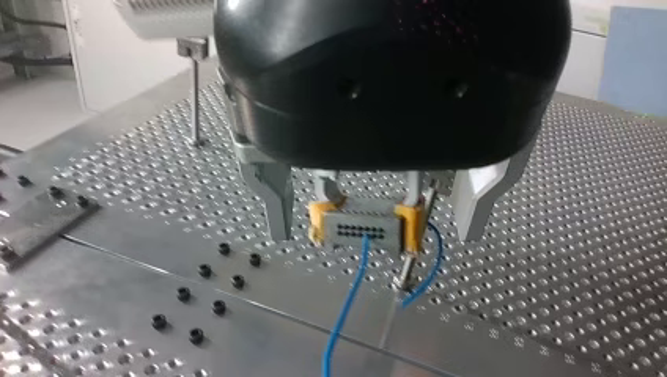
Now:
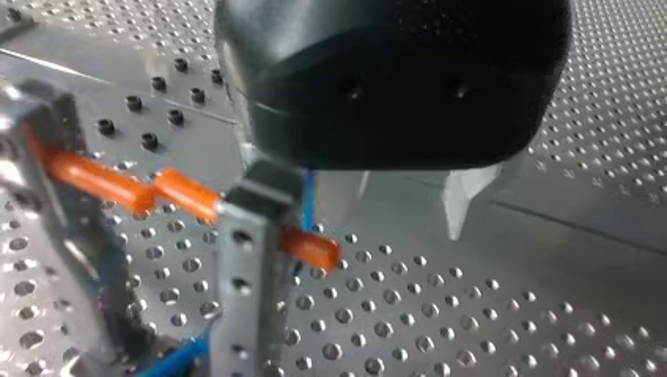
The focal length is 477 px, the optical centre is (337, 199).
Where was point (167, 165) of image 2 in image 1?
[211, 362]
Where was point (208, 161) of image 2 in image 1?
[247, 356]
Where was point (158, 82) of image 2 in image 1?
[204, 270]
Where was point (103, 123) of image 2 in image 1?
[157, 319]
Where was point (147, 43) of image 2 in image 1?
[194, 224]
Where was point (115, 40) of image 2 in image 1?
[167, 222]
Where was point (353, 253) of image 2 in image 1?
out of view
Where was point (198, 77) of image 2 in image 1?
[239, 261]
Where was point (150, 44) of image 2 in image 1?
[197, 226]
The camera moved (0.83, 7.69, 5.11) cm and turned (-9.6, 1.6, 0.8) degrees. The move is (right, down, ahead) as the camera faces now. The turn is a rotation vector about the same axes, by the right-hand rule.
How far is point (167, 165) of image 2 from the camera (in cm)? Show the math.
Same point in image 1: (211, 362)
Lens distortion: small
With the camera's turn undone = (211, 362) rotated by (9.6, -1.6, -0.8) degrees = (204, 279)
Parallax in y = 279 - 165 = 114 px
Pixels from centre = 279 - 199 = 80 px
Depth = (focal length * move down - pixels from centre * move ahead) / parallax = (477 * 7.69 - 80 * 5.11) / 114 = (3668.13 - 408.8) / 114 = 3259.33 / 114 = 28.6 cm
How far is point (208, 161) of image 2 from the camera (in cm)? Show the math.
Same point in image 1: (247, 356)
Lens distortion: small
With the camera's turn undone = (247, 356) rotated by (9.6, -1.6, -0.8) degrees = (239, 273)
Parallax in y = 273 - 161 = 112 px
Pixels from centre = 273 - 199 = 74 px
Depth = (focal length * move down - pixels from centre * move ahead) / parallax = (477 * 7.69 - 74 * 5.11) / 112 = (3668.13 - 378.14) / 112 = 3289.99 / 112 = 29.4 cm
